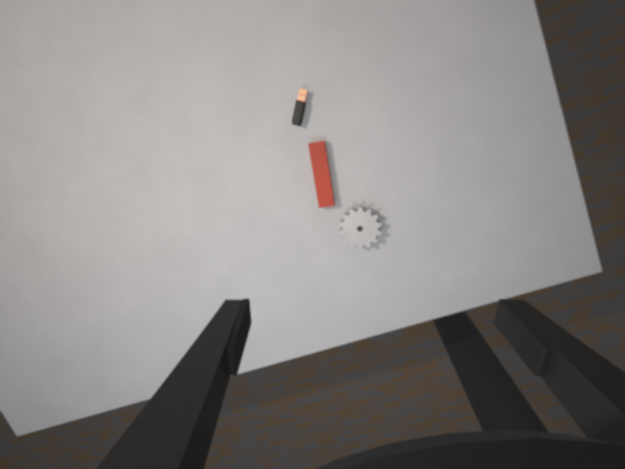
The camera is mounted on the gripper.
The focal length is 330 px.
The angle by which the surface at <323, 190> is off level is 0 deg.
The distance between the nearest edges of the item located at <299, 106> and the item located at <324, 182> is 2 cm.
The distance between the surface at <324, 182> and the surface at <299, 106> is 8 cm.
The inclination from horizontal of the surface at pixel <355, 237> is 0 deg.
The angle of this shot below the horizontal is 75 deg.
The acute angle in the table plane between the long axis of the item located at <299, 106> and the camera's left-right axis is 76 deg.
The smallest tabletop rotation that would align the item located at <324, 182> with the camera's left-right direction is 80 deg.
